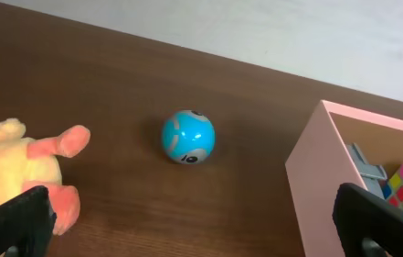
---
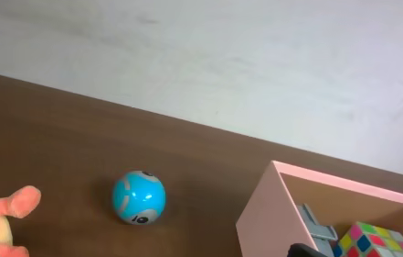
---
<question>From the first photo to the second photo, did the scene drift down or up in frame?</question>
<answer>down</answer>
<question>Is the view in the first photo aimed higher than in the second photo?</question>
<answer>no</answer>
